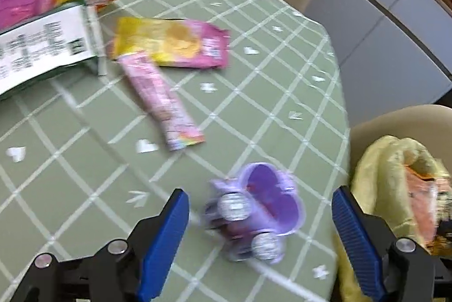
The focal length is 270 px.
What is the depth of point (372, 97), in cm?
118.5
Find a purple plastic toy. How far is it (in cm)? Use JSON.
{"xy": [257, 214], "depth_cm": 17.8}
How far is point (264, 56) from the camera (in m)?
0.363
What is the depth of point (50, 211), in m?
0.149
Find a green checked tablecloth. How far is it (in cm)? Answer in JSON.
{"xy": [42, 199], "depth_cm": 15.0}
